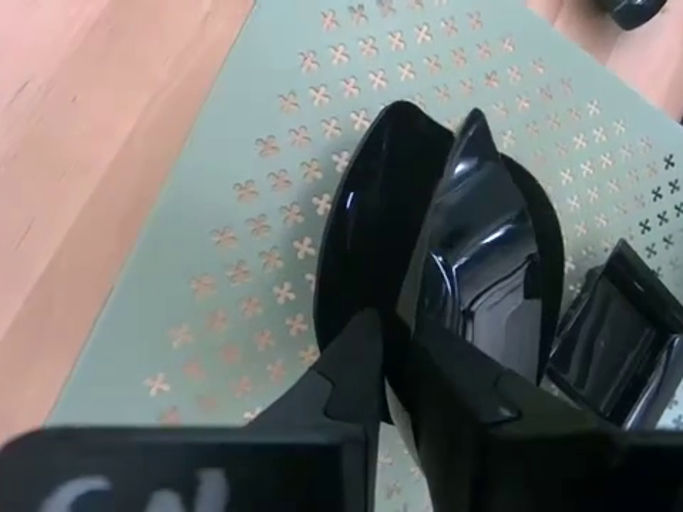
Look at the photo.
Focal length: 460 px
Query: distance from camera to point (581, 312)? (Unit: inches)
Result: 7.1 inches
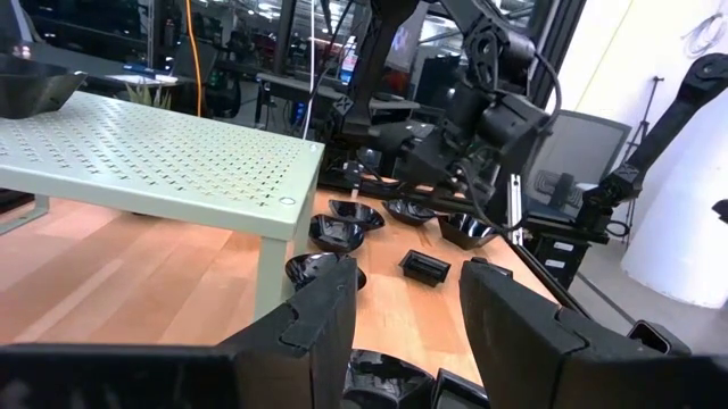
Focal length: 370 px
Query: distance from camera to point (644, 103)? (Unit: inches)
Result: 94.0 inches
